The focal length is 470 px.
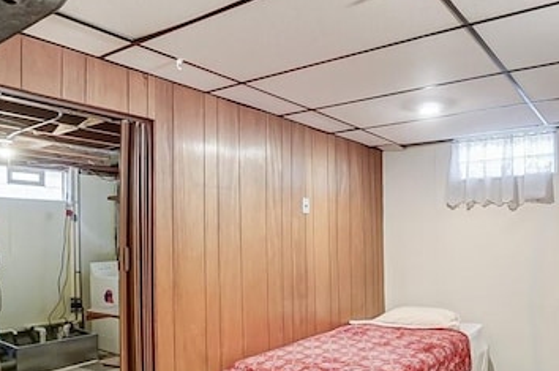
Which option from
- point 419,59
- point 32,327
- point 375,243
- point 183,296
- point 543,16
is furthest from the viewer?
point 32,327

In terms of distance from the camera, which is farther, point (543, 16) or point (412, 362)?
point (412, 362)

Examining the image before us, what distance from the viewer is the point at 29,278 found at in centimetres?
647

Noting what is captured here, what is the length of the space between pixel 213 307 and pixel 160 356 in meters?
0.48

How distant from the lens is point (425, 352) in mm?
3086

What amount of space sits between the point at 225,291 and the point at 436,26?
2109 mm

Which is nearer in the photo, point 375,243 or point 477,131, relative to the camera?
point 477,131

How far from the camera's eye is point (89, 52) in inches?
104

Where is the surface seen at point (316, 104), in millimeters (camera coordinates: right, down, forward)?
(284, -563, 3429)

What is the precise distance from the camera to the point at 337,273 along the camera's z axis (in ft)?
14.0

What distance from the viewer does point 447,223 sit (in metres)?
4.46

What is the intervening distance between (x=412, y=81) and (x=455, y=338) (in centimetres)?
204

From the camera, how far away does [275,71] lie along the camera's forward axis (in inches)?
110

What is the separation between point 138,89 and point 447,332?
2862 millimetres

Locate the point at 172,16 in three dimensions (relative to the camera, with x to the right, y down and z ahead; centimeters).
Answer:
(-43, -70, 219)

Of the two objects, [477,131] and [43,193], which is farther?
[43,193]

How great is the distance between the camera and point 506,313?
3996 mm

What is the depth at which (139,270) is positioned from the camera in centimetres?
281

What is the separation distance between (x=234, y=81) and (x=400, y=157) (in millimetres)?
2473

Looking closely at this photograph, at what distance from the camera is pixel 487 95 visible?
119 inches

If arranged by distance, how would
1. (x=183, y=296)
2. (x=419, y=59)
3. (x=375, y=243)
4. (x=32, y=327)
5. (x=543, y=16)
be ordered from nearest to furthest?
(x=543, y=16), (x=419, y=59), (x=183, y=296), (x=375, y=243), (x=32, y=327)

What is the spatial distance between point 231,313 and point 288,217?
93 cm

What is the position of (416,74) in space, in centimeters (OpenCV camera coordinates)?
(80, -64, 271)
